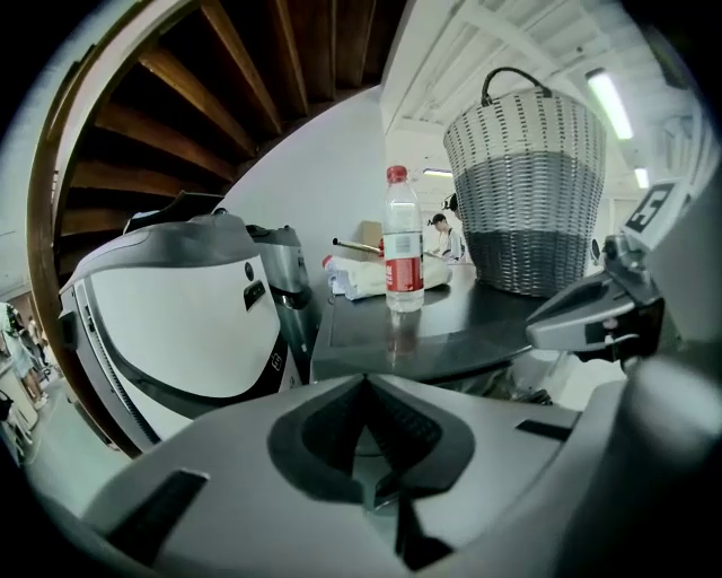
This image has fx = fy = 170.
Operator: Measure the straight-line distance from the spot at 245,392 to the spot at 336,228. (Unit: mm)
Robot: 1343 mm
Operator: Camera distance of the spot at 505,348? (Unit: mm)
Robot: 155 mm
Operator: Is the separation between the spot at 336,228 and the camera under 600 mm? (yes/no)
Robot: no
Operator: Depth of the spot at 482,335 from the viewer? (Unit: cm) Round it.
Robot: 19 cm
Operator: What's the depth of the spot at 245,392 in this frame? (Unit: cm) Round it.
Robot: 31 cm
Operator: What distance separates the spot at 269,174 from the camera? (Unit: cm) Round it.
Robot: 115 cm
